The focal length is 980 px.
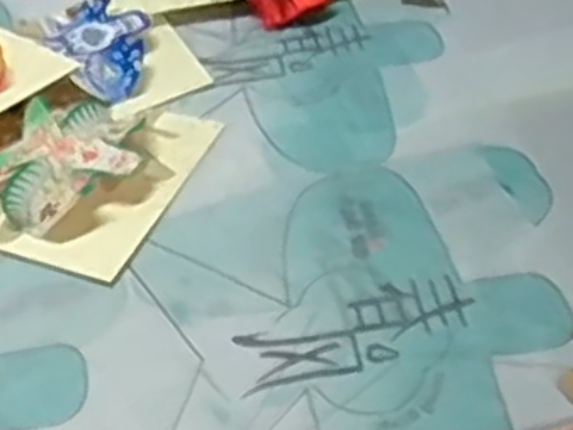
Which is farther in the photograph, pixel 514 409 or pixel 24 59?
pixel 24 59

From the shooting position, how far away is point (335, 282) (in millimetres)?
620

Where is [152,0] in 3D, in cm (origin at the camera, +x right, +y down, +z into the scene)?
(-11.9, -19.0, 86.3)

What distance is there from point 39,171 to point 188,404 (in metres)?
0.221

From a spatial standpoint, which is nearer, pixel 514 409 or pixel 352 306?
pixel 514 409

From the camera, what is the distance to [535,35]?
795 mm

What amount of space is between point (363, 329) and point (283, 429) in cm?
8.5

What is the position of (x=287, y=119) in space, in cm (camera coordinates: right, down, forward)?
(0.1, -7.1, 73.3)

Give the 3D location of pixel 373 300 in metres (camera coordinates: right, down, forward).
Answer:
(0.053, 0.053, 0.604)

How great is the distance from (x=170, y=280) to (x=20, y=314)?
0.319 ft

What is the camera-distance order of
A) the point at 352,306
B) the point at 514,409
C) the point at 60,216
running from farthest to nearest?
the point at 60,216, the point at 352,306, the point at 514,409

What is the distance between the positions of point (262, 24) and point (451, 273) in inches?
12.76

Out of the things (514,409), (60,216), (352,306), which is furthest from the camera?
(60,216)

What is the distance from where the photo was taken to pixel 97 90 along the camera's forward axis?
772 mm

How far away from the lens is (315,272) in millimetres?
628

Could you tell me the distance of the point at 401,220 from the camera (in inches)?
25.69

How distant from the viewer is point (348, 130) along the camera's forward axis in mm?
724

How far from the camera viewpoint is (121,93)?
0.771 metres

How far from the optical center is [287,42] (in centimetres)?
81.4

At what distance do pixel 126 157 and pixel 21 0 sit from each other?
0.924 feet

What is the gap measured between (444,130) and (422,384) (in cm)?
22.3

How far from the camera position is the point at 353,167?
692 mm

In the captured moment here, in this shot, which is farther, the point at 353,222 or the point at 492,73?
the point at 492,73
